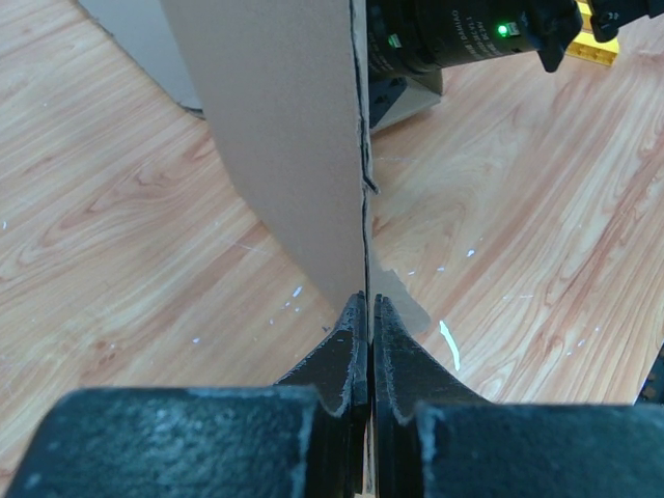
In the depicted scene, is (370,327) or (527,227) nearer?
(370,327)

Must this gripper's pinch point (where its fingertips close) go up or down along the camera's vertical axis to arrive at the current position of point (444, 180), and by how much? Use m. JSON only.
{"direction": "up", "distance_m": 0.074}

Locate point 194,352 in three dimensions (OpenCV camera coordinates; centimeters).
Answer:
(-8.4, 6.4, 28.7)

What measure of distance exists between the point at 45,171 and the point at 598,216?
43.0cm

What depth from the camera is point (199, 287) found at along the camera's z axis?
31.0 centimetres

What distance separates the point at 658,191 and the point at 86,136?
46.9cm

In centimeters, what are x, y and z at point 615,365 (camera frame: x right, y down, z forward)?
(18.2, 7.5, 26.8)

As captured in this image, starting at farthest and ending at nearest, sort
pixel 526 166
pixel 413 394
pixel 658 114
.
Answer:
pixel 658 114 > pixel 526 166 > pixel 413 394

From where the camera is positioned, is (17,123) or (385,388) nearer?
(385,388)

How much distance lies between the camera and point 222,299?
0.305 metres

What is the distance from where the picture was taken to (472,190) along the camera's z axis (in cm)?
34.4

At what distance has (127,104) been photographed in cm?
40.5

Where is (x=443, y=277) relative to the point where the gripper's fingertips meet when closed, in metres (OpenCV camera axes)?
(0.064, 0.001, 0.158)

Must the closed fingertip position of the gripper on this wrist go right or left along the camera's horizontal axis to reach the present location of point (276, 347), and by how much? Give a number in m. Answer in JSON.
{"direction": "left", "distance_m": 0.048}

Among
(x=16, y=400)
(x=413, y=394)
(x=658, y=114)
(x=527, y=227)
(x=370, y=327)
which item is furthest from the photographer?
(x=658, y=114)

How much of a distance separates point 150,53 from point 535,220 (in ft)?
1.227

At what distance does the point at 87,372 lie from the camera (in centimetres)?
28.4

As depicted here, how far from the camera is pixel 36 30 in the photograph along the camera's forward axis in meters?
0.464

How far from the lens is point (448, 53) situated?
20.9cm

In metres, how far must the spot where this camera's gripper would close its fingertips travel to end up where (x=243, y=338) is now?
0.162

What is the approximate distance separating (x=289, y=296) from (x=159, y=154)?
0.555ft

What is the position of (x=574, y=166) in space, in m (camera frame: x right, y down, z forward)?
(0.201, -0.069, 0.354)

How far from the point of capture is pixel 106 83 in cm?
42.1

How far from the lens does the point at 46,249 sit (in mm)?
331

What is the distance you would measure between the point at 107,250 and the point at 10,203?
90 millimetres

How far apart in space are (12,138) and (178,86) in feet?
0.447

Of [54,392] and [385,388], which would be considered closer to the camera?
[385,388]
